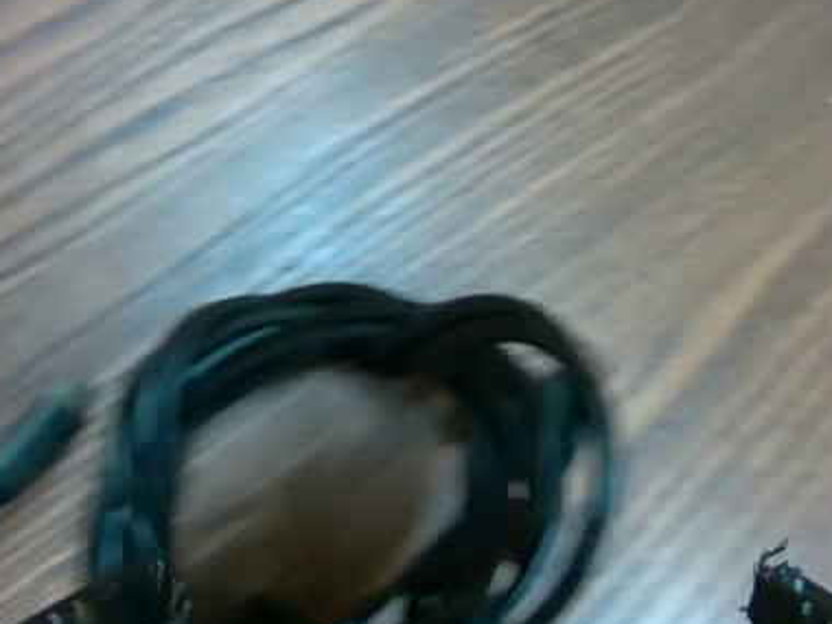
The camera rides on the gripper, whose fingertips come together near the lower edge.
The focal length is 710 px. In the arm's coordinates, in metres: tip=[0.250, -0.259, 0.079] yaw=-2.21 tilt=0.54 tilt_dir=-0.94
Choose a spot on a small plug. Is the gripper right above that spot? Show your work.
Small plug: at (44, 421)
Going straight down, the gripper lands at: (409, 498)
Error right in the image ≈ -0.087 m
Error up in the image ≈ 0.019 m
Image right, in the arm's axes = (cos(yaw), sin(yaw)) = (cos(-2.21), sin(-2.21)) = (-0.597, -0.803)
Image up, in the arm's axes = (-sin(yaw), cos(yaw)) = (0.803, -0.597)
Move = error right * image right + error up * image up = -0.087 * (-0.597, -0.803) + 0.019 * (0.803, -0.597) = (0.067, 0.059) m
Goal = tip + move = (0.250, -0.259) + (0.067, 0.059) = (0.317, -0.200) m
Length of the move = sqrt(0.067^2 + 0.059^2) = 0.089 m
Lined up (within 0.02 m)? 0.089 >= 0.02, so no
